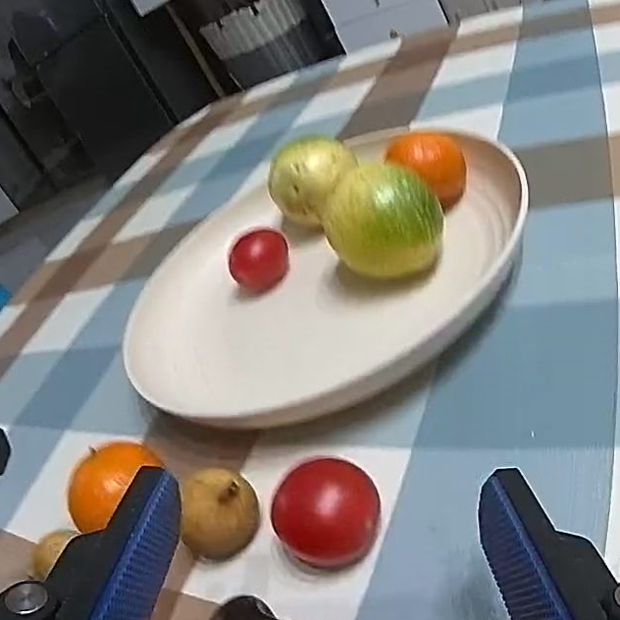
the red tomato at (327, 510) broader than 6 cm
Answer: nope
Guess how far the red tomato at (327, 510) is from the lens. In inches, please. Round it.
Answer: 6 in.
